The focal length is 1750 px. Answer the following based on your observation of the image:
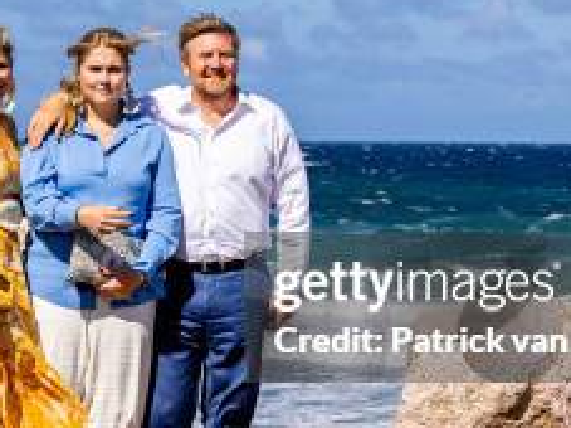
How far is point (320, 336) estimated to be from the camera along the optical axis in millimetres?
7685

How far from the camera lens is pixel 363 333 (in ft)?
25.5

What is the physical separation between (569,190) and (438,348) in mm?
69176

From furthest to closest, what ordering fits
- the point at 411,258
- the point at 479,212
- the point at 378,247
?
the point at 479,212 → the point at 378,247 → the point at 411,258

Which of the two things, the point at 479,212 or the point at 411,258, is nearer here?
the point at 411,258

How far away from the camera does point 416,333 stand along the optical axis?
7151 mm

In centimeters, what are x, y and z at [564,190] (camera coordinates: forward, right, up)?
(7512, 1169, 104)

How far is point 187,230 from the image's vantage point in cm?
694

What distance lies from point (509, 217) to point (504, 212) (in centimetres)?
218

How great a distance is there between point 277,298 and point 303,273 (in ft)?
0.46

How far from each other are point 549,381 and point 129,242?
1.74 meters

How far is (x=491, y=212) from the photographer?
205ft

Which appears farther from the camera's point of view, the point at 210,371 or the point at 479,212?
the point at 479,212

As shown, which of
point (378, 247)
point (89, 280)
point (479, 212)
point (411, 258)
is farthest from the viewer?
point (479, 212)

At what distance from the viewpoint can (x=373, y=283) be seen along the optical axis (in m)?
7.59

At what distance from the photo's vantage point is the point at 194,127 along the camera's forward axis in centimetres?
699

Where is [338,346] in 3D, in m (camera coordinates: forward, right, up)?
(7.91, 0.23, -0.59)

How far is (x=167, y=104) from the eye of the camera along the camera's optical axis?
23.1 ft

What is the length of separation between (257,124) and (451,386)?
1.28 m

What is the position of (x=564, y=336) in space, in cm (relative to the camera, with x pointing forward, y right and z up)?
(711, 110, -48)

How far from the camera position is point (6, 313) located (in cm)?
679

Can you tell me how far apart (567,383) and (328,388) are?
312 inches

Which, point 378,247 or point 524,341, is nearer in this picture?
point 524,341
